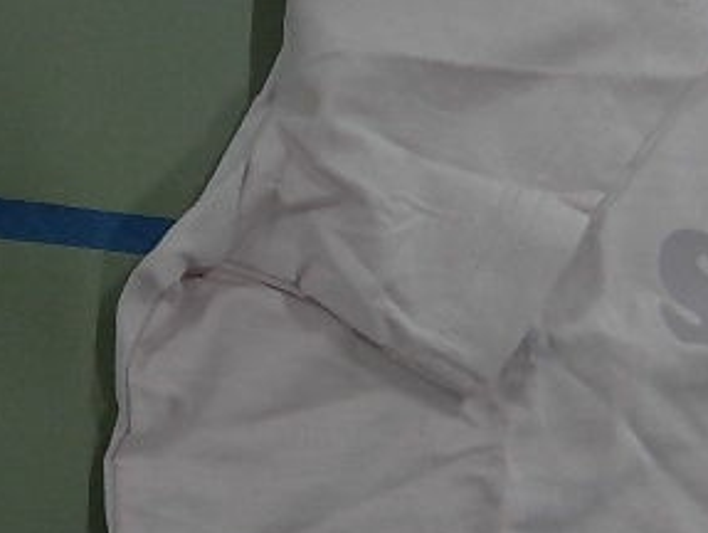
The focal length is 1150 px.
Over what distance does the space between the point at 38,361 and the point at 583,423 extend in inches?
5.64

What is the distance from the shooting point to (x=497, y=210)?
0.316 metres

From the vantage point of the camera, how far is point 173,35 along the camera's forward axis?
0.977ft

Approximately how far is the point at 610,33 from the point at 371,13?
7.2 centimetres

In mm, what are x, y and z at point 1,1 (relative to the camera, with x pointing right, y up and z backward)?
(-91, 68, -285)

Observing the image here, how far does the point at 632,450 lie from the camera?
1.041ft

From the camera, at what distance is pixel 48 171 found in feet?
0.931

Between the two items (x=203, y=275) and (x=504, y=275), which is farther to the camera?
(x=504, y=275)

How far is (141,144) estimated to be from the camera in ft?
0.957

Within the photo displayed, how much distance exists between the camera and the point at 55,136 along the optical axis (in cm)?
28.5

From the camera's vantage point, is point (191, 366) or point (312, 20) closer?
point (191, 366)

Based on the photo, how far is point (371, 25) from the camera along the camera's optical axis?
314mm

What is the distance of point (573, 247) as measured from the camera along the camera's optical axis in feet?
1.055

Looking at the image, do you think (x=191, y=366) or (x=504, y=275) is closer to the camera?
(x=191, y=366)

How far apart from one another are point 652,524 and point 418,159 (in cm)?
11.4

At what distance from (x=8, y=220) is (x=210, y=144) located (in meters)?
0.056

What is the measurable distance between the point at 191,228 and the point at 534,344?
0.097 m

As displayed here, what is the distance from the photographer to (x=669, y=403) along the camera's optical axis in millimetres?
323

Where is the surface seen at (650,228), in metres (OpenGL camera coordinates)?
(0.083, 0.011, -0.330)

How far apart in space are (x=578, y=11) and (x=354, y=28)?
6.9 centimetres

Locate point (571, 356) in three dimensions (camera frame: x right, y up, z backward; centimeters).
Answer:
(5.8, -2.4, -31.6)
